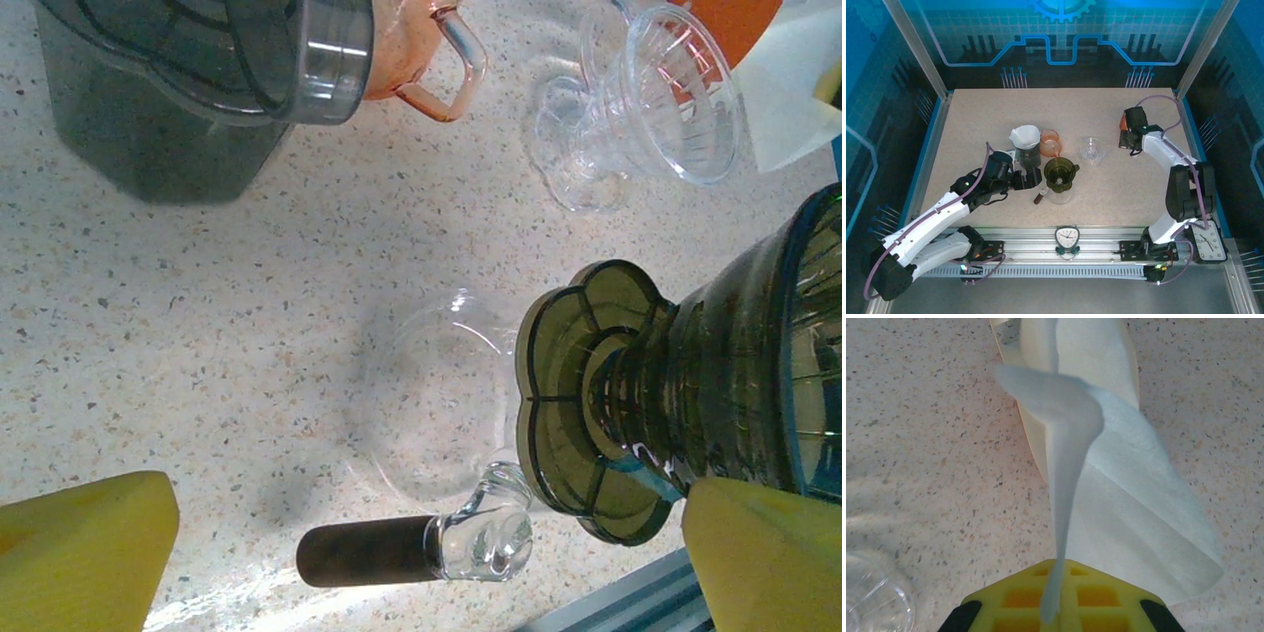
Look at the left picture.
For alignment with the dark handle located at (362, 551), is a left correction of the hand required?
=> Yep.
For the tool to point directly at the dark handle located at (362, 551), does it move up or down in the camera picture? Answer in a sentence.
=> To line up on the dark handle located at (362, 551), the camera view shows the gripper should go down.
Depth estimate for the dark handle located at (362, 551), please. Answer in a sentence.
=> Along the camera's viewing axis, the dark handle located at (362, 551) is 175 mm out.
